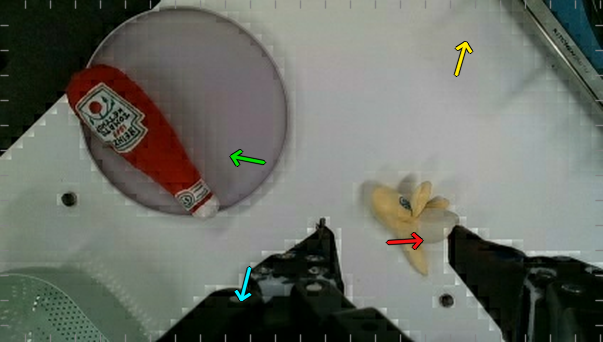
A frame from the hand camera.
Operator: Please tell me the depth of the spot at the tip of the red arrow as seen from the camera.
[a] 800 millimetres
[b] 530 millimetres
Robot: b
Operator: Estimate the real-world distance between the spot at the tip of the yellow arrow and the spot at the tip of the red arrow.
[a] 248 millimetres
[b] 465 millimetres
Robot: a
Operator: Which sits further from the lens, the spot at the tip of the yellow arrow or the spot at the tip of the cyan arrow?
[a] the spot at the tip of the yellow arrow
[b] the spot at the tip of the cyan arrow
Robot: a
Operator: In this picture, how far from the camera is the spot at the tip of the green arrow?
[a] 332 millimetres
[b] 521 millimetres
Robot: b
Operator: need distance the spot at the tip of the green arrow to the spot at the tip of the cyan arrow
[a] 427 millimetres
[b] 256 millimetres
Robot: a
